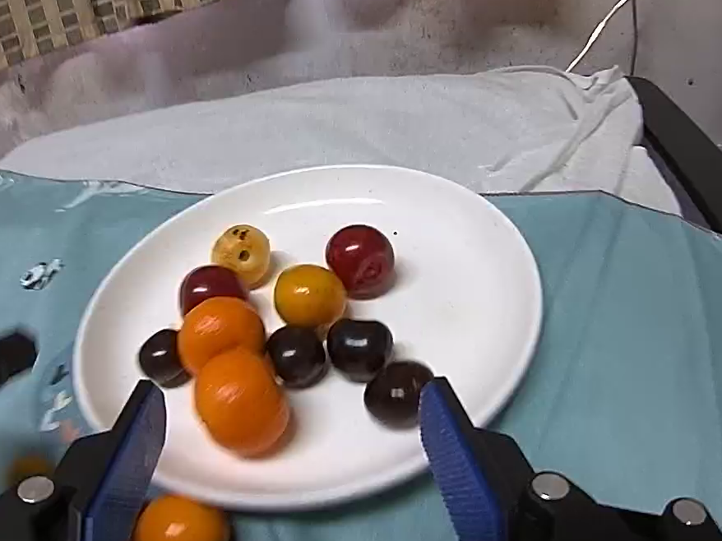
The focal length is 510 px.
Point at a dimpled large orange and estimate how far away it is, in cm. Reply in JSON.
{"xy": [241, 404], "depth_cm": 20.4}
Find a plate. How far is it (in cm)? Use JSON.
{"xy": [460, 307], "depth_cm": 26.6}
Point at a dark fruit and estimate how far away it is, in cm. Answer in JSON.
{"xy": [391, 396], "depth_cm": 20.8}
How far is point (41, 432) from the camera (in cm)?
25.8
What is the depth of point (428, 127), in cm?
45.4
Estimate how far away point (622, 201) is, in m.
0.276
